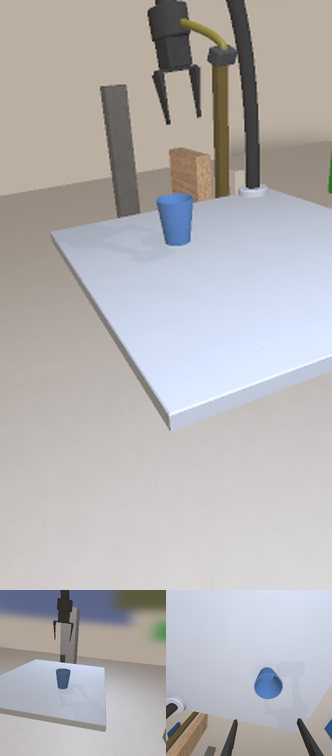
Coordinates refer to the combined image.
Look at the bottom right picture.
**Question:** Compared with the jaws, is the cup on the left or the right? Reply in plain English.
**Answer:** To reach the cup, the hand has to go right.

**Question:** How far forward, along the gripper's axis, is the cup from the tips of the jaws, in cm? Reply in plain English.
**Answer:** The forward offset of the cup from the gripper's fingertips along the gripper's axis is 23.3 cm.

